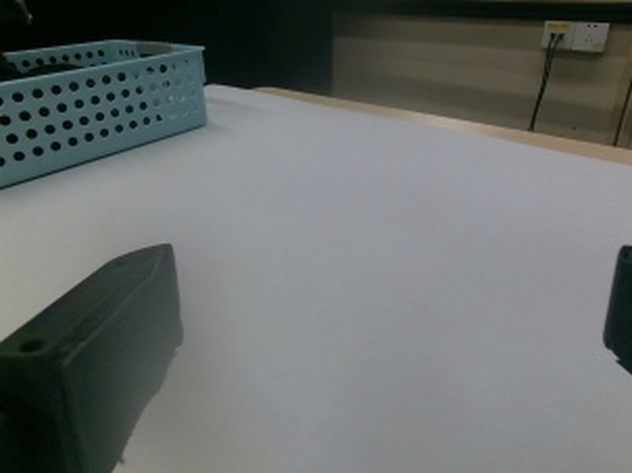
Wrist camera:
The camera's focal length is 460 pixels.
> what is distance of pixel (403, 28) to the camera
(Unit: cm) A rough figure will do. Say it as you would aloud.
One hundred fifty-two centimetres
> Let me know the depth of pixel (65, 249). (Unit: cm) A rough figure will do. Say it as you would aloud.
Thirty-one centimetres
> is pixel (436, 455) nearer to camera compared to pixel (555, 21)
Yes
